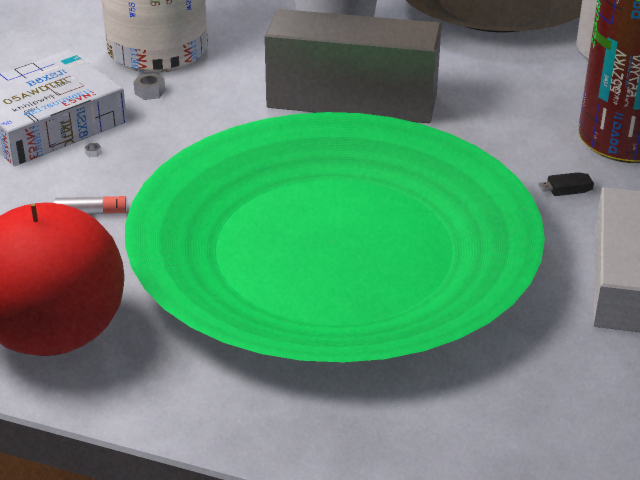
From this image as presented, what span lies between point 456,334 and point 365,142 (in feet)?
0.66

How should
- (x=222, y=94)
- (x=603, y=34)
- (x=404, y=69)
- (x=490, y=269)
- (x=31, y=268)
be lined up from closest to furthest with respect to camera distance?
(x=31, y=268) → (x=490, y=269) → (x=603, y=34) → (x=404, y=69) → (x=222, y=94)

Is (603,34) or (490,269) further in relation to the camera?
(603,34)

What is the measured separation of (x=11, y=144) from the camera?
0.80 m

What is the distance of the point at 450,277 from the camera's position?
71.6cm

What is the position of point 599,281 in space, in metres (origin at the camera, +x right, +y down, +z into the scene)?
(0.153, 0.023, 0.681)

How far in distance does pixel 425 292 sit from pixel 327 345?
8.1cm

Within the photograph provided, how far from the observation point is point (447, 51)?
3.091 feet

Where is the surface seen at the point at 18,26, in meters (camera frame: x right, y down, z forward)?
(-0.236, -0.167, 0.973)

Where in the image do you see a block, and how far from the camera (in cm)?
[352,64], 84.1 cm

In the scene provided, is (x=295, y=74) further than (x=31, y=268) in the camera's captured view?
Yes

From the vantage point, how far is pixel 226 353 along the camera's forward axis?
2.202ft

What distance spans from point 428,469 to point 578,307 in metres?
0.15

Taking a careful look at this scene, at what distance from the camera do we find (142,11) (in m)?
0.88

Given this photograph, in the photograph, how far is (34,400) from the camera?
0.64 metres

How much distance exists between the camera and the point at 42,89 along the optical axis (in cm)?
84.0

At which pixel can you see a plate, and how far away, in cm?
(334,237), 74.8 cm

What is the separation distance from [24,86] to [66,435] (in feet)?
1.01

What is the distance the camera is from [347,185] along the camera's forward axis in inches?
31.17
